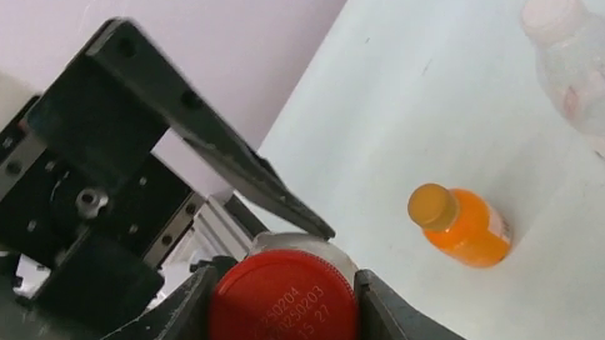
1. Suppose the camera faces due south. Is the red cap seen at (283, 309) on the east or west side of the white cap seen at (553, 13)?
East.
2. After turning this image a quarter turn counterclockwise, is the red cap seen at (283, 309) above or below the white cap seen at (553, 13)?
Below.
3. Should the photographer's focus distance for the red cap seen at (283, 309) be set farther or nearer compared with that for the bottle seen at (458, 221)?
Nearer.
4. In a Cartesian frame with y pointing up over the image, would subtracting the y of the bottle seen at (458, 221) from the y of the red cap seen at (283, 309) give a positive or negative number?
Negative.
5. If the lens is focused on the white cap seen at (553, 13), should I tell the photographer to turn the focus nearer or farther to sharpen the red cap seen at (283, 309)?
Nearer.
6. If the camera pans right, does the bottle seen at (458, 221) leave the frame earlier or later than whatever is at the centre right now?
Later.
